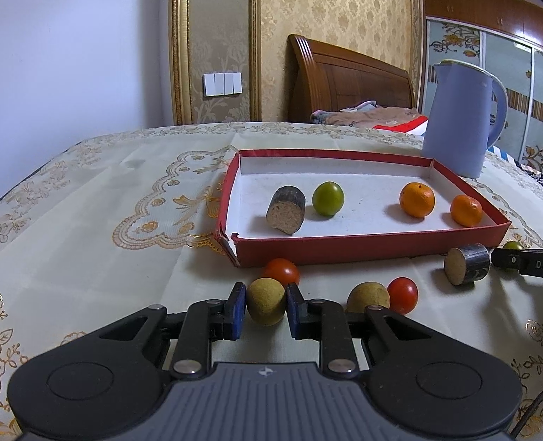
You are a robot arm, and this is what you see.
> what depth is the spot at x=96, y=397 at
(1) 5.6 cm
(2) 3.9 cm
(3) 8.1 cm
(2)
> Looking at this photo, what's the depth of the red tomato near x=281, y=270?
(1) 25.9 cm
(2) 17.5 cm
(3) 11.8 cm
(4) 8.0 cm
(2)
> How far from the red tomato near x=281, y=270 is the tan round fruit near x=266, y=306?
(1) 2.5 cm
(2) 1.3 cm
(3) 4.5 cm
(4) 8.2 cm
(3)
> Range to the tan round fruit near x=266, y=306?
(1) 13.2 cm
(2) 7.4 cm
(1)
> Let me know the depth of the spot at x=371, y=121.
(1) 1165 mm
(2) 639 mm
(1)
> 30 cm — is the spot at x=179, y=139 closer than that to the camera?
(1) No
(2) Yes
(1)
